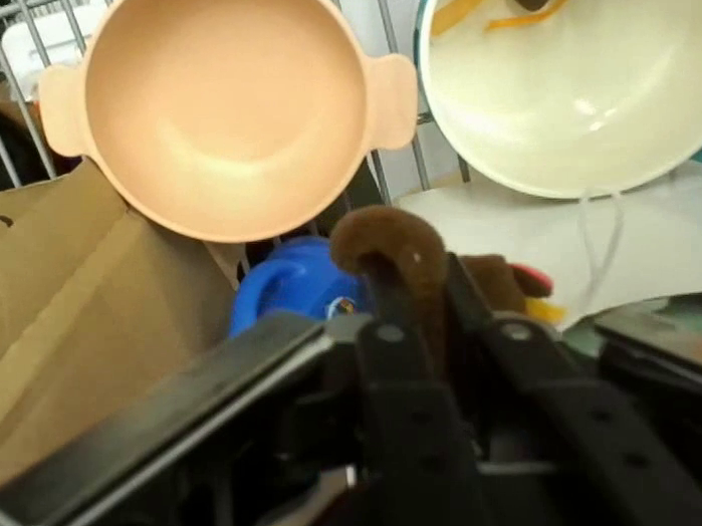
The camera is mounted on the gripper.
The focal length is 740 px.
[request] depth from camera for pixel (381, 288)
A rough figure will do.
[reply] 6 inches
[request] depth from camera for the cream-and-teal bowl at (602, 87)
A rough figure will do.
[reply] 13 inches
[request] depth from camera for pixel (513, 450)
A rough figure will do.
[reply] 5 inches
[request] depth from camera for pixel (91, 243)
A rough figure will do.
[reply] 11 inches
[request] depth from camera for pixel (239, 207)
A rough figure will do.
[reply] 13 inches
